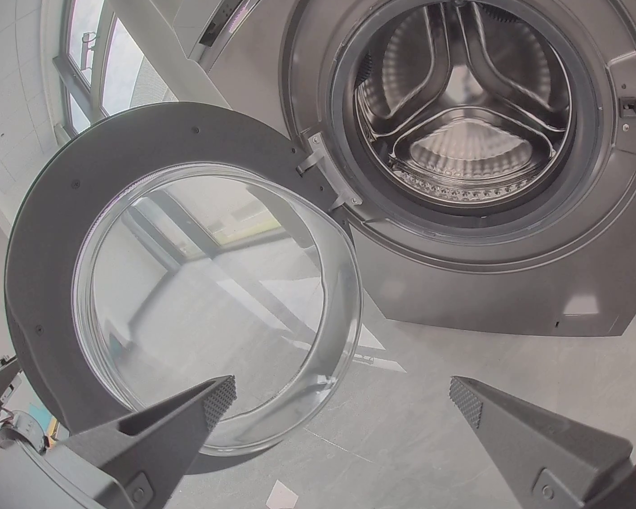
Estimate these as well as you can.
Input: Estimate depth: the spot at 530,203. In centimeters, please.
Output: 23.2 cm
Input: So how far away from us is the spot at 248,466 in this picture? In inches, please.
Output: 21.0 in
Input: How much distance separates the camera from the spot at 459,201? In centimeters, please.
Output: 34.1 cm
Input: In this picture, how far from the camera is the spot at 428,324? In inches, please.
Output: 21.6 in
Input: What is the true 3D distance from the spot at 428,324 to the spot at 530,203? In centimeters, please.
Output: 40.5 cm
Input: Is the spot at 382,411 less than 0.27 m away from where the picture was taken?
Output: no
